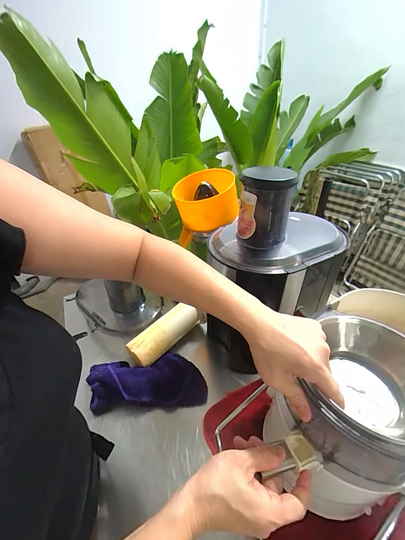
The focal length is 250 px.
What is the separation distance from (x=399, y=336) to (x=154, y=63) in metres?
1.217

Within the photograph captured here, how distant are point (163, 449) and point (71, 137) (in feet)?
2.439

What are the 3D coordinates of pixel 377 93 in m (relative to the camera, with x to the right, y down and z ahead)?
(1.448, -1.463, 2.032)

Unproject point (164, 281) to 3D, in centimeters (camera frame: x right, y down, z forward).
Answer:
(-4.9, 1.5, 31.8)

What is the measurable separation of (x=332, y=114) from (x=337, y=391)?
8.250 ft

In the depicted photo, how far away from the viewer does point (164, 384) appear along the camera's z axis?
493 mm

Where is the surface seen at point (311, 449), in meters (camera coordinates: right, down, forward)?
(0.127, 0.209, 0.285)

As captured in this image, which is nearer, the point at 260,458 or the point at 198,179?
the point at 260,458

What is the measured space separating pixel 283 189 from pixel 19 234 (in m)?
0.324

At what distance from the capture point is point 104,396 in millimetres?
471

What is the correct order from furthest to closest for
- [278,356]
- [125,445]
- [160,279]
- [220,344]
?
1. [220,344]
2. [125,445]
3. [160,279]
4. [278,356]

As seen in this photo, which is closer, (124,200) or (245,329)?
(245,329)

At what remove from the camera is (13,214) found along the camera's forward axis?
198 millimetres

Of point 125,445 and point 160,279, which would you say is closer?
point 160,279

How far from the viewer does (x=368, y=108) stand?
2.100 meters

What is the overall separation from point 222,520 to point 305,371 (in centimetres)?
15.4

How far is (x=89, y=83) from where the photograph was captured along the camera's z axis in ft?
1.815

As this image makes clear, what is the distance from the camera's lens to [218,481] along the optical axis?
9.16 inches

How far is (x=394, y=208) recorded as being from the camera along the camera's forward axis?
1.747m

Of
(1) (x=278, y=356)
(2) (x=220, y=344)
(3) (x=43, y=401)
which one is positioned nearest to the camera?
(3) (x=43, y=401)

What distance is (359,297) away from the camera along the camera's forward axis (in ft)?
1.320

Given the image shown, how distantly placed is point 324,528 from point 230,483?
0.232 meters

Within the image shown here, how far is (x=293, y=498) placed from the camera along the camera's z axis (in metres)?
0.238
